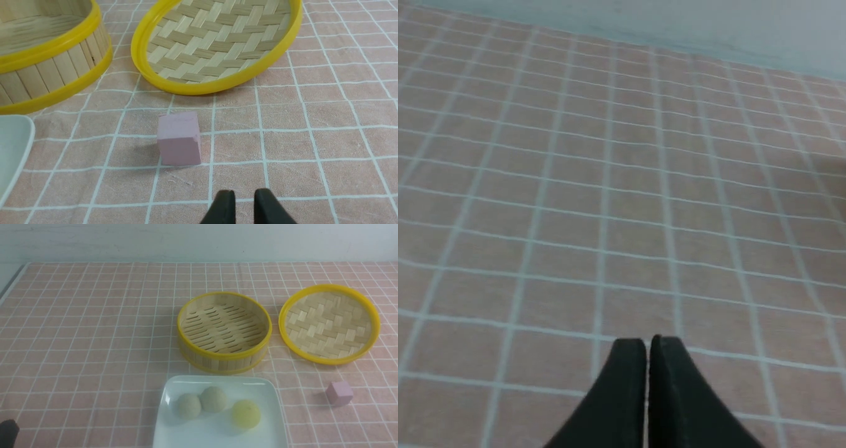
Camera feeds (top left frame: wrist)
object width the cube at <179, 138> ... 3 cm
